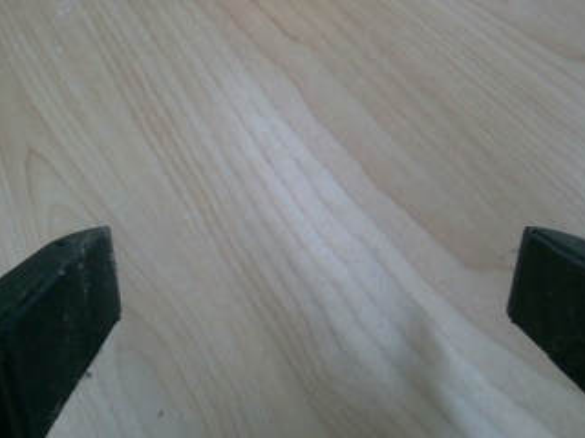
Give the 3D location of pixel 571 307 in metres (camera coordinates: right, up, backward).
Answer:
(0.053, -0.017, -0.076)

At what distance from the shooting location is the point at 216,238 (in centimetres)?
14.9

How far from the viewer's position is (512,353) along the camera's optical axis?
13.0 cm

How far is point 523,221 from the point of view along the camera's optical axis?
14.8 centimetres

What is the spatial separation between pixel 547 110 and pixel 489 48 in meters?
0.04

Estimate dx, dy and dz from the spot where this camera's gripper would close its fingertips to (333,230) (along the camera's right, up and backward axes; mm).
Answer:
(10, 4, -36)

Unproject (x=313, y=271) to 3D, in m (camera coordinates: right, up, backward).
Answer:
(0.007, -0.019, -0.143)

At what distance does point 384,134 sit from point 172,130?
0.09 metres

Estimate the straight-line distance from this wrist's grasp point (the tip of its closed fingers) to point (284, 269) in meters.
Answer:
0.03

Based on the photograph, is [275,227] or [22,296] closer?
[22,296]

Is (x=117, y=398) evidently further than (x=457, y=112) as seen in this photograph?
No

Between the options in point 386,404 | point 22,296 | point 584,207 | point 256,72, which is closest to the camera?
point 22,296

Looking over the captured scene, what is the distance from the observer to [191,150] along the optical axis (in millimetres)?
164

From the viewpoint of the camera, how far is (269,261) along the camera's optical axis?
0.476ft

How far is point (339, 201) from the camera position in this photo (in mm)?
153

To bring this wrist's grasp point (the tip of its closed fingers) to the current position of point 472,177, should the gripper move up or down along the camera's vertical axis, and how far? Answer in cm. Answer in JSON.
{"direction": "up", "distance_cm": 2.4}

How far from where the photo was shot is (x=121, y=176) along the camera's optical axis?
0.528 ft

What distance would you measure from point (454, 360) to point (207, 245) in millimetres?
94

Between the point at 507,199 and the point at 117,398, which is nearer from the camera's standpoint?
the point at 117,398

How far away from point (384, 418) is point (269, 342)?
4.3 centimetres

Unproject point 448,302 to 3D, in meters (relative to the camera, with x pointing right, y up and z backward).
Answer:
(0.053, -0.029, -0.137)

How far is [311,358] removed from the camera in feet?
0.43

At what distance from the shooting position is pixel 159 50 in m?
0.19

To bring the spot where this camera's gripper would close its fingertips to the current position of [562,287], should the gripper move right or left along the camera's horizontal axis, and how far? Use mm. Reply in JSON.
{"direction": "right", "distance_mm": 47}

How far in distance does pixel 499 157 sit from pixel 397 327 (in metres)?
0.08

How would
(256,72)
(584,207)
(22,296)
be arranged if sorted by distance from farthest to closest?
(256,72)
(584,207)
(22,296)

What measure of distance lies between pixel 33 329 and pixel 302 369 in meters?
0.09
